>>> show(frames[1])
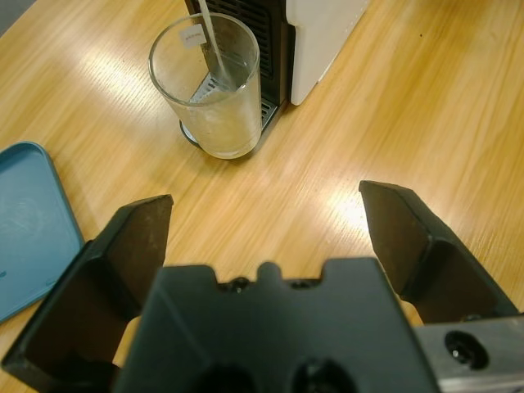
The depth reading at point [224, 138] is 20 centimetres.
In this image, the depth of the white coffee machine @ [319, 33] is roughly 20 centimetres.
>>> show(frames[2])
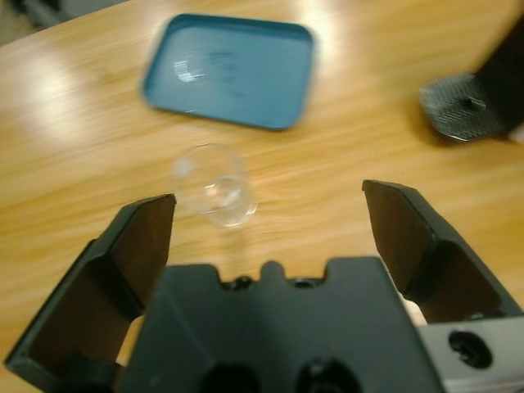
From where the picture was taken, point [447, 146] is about 30 centimetres away.
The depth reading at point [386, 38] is 34 centimetres.
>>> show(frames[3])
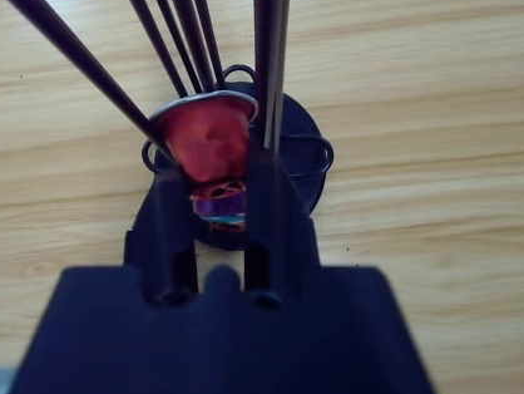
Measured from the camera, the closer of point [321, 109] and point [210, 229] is point [210, 229].
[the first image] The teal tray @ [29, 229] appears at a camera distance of 25 centimetres.
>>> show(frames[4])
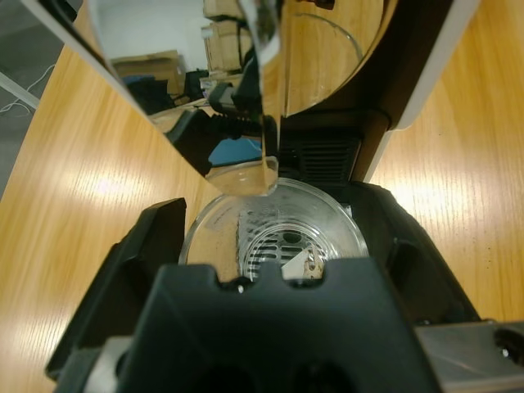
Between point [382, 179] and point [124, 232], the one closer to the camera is point [382, 179].
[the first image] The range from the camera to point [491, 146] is 25 centimetres.
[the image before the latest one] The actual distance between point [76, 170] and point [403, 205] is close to 21 centimetres.
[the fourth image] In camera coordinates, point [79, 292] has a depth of 23 centimetres.
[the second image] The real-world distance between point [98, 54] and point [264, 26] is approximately 27 centimetres.
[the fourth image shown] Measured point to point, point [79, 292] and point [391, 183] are 30 centimetres apart.
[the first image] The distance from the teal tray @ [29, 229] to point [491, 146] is 49 centimetres.
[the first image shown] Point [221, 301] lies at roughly 5 centimetres from the camera.
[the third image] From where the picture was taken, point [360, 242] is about 24 centimetres away.
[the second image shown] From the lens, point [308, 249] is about 29 centimetres away.
